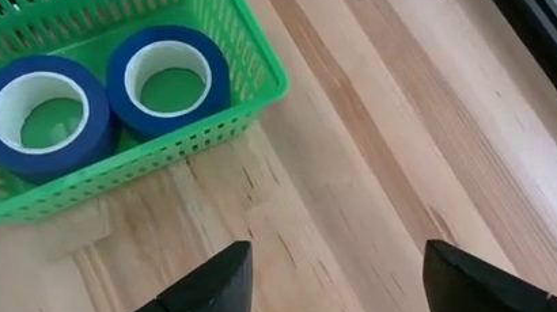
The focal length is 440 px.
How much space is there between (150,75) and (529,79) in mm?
234

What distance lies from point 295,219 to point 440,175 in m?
0.09

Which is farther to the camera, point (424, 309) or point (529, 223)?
point (529, 223)

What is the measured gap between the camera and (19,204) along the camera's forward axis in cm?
16.8

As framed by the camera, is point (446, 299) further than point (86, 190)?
No

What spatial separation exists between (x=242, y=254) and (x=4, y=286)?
176mm

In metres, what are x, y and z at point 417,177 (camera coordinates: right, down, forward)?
(0.081, 0.012, 0.249)

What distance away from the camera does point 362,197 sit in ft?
0.80

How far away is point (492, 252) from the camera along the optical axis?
23.8 cm

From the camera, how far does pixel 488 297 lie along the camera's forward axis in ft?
0.24

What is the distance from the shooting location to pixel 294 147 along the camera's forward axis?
250mm

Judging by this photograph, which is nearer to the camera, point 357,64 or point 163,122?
point 163,122

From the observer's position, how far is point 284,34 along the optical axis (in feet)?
0.90

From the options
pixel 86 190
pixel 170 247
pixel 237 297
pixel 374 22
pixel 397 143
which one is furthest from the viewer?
pixel 374 22

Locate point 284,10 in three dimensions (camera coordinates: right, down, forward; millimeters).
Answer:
(4, -91, 280)

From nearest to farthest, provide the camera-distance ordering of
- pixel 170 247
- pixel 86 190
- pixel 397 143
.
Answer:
pixel 86 190 < pixel 170 247 < pixel 397 143

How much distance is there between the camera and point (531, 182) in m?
0.25

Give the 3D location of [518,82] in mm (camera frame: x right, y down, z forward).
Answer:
(154, -48, 277)

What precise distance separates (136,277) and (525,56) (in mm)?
273

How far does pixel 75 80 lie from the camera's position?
22.1 centimetres

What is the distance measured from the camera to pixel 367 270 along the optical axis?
0.23 metres

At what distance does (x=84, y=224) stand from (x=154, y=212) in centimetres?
3.4
